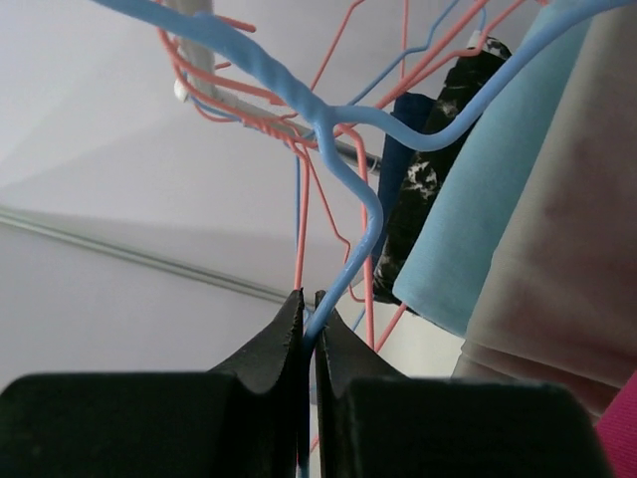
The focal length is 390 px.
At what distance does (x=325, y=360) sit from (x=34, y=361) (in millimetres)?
963

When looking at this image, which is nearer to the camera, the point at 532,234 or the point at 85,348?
the point at 532,234

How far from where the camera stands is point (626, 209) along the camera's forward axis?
22.8 centimetres

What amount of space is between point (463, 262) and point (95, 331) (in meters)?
0.884

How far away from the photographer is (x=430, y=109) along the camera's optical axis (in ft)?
1.377

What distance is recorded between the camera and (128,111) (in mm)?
629

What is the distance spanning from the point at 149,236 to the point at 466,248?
831 mm

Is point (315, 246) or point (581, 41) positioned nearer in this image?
point (581, 41)

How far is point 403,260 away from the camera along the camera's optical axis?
33.9 cm

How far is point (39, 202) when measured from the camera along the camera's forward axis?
859 millimetres

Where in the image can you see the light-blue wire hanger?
(364, 245)

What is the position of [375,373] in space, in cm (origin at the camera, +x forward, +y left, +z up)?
(7.6, -1.1, -2.6)

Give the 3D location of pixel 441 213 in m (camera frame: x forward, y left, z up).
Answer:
(0.282, -0.089, 0.021)

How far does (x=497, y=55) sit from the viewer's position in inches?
13.97

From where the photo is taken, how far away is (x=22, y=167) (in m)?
0.767

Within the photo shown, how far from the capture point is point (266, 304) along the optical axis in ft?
3.627

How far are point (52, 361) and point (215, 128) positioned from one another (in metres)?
0.617

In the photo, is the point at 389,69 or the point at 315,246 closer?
the point at 389,69
